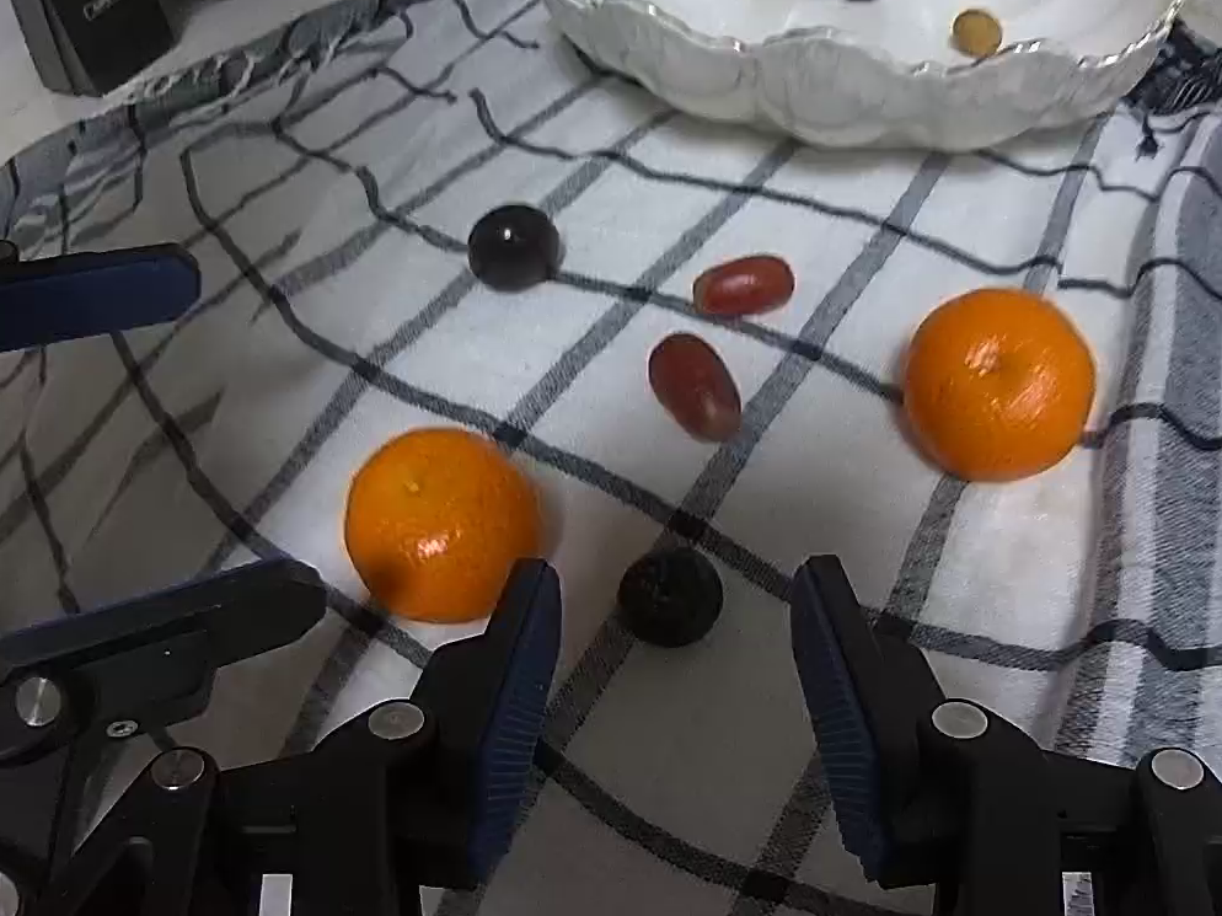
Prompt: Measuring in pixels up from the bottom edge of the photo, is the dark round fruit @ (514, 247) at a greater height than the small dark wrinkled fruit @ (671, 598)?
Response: Yes.

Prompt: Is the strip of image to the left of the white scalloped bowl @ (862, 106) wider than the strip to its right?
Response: Yes.

